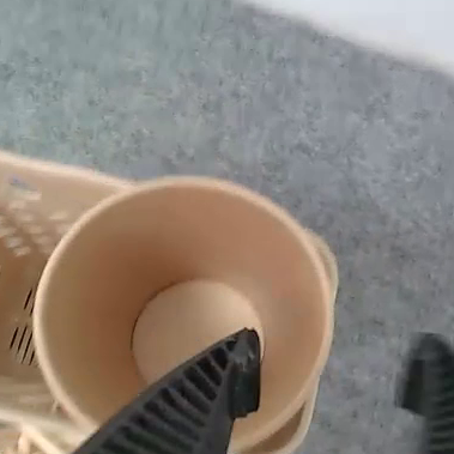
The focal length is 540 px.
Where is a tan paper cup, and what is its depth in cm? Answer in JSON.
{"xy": [197, 238], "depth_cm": 18.0}
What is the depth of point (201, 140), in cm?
34.9
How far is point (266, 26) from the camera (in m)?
0.384
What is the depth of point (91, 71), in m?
0.345
